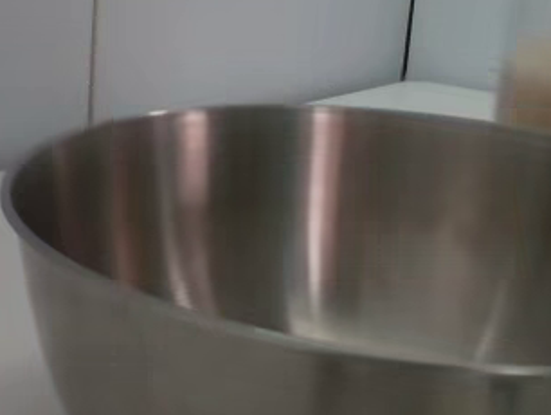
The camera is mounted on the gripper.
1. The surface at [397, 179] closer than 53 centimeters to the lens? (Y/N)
Y.
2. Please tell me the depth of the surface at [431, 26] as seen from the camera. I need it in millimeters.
964 millimeters.
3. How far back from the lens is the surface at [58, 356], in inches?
10.2 inches.
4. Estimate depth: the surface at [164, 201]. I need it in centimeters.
37.8 centimeters.
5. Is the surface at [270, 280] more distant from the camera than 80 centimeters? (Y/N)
N.
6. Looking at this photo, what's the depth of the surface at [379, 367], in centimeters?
20.2 centimeters.
